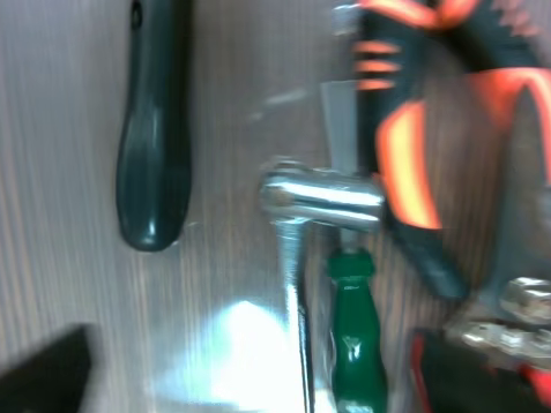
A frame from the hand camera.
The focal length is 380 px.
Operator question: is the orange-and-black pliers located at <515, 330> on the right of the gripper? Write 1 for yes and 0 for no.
1
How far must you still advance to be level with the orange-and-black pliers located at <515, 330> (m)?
Roughly 0.013 m ahead of the tips.
